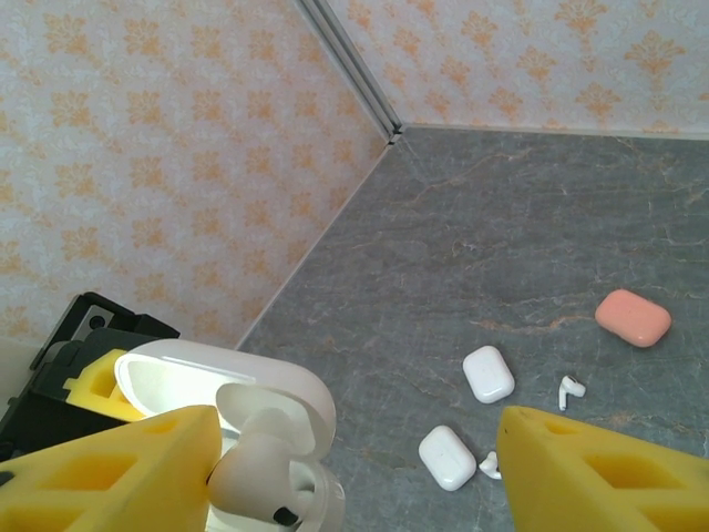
Is the white earbud at (572, 387) beyond where the jaws end up after a 0.1 metres advance along their pointing direction? yes
What planar move lines the claw up with the charging case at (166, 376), no forward motion (meters)? No need to be exact. left by 0.05, up by 0.00
So is the white earbud at (572, 387) left of the fingers, or right of them? right
What is the depth value of the charging case (meters)? No need to be exact. Just the number. 0.10
